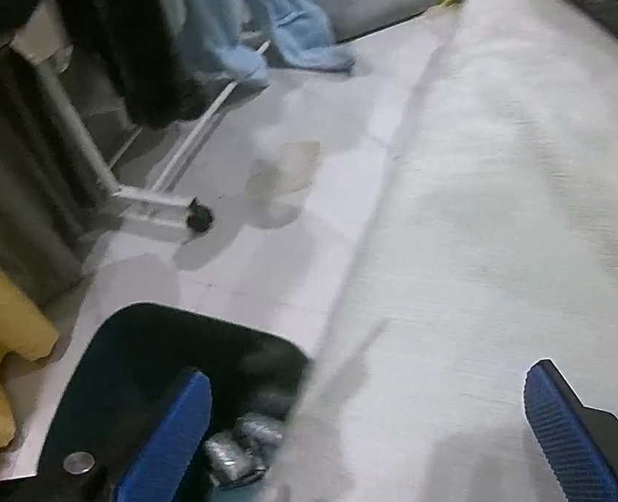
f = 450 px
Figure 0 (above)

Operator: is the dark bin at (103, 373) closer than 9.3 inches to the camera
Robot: No
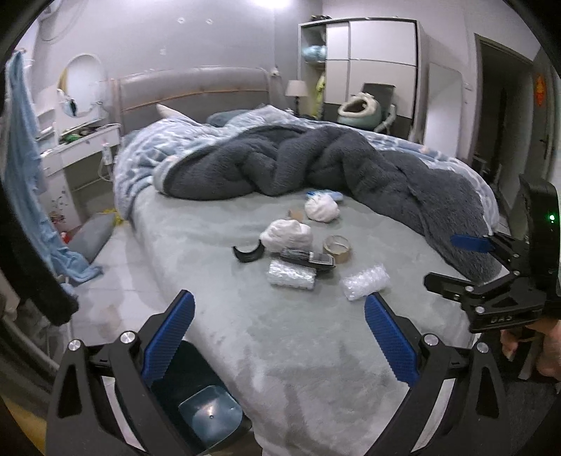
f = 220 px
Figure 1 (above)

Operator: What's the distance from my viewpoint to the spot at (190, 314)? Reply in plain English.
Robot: 4.0 inches.
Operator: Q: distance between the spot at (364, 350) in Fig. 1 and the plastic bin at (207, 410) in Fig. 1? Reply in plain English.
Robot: Around 20.7 inches.
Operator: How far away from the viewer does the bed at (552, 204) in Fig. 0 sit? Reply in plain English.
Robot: Its depth is about 7.0 inches.
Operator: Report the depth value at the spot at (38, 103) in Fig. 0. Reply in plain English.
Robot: About 26.0 inches from the camera.
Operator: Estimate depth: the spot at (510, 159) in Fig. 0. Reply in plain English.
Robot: The spot at (510, 159) in Fig. 0 sits about 7.9 inches away.
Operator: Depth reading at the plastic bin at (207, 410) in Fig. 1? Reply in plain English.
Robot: 16.7 inches or so.
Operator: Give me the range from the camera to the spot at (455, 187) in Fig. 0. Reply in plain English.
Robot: 8.1 inches.
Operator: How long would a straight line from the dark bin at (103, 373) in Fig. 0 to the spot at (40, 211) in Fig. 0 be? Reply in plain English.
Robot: Close to 18.5 inches.
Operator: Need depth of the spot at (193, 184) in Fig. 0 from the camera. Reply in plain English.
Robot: Depth: 35.1 inches.
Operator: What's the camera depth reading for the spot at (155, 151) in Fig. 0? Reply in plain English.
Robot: Depth: 38.4 inches.
